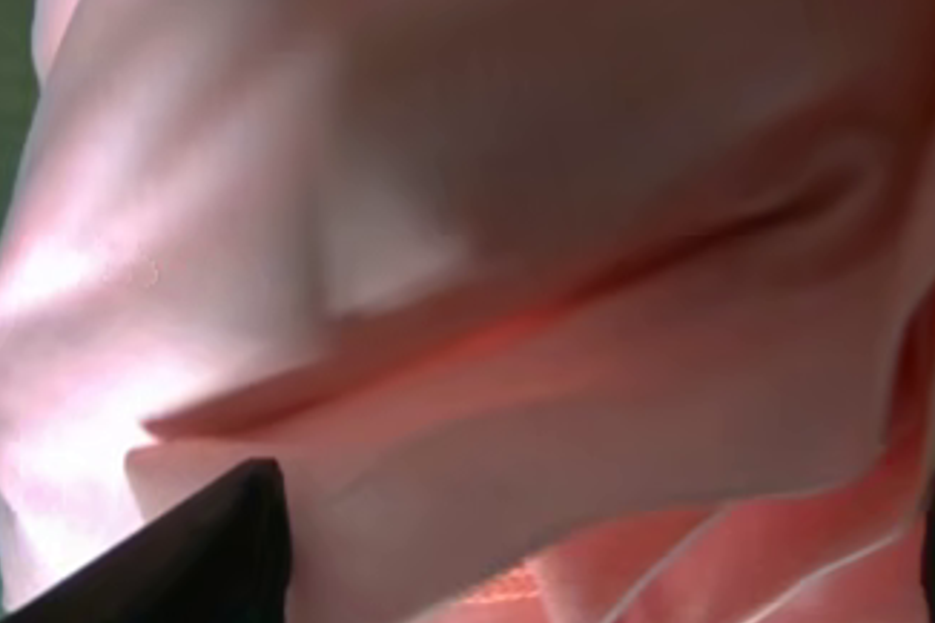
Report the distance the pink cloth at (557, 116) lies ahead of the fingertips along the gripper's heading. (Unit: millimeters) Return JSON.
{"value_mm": 38}
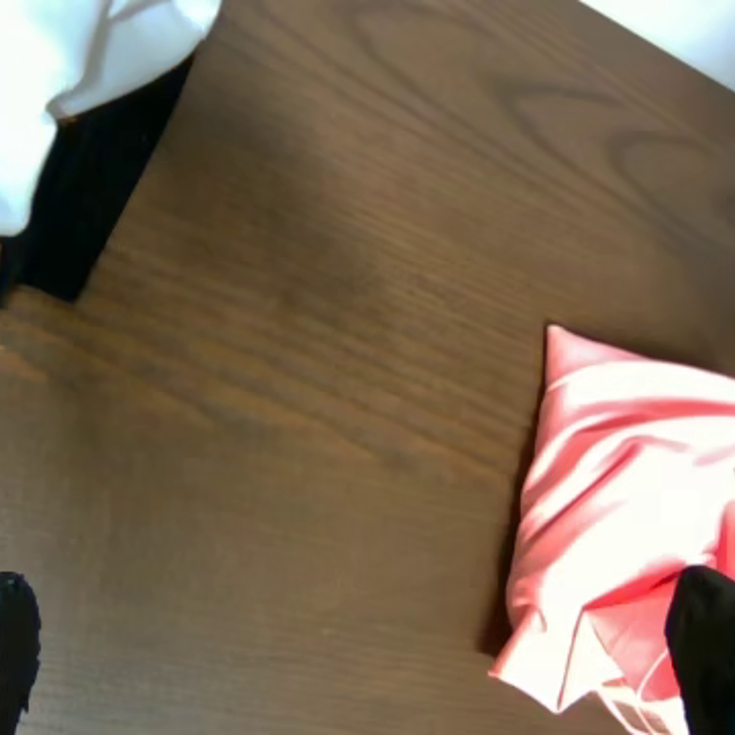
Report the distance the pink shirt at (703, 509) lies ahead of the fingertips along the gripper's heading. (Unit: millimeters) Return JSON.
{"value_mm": 232}
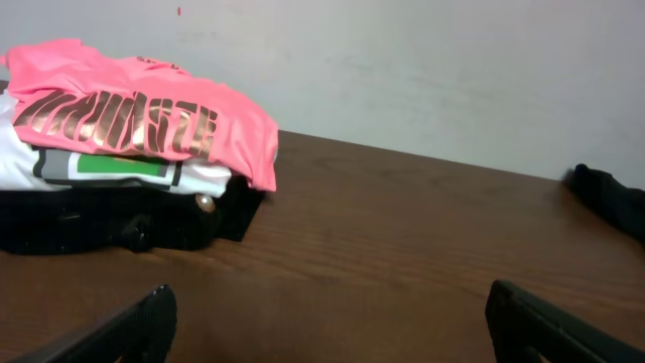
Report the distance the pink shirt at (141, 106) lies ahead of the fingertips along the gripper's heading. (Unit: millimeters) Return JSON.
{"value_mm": 228}
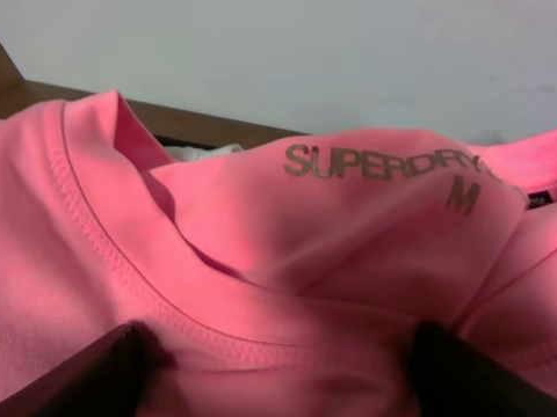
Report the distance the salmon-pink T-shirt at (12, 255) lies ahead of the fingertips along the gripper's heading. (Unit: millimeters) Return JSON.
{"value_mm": 12}
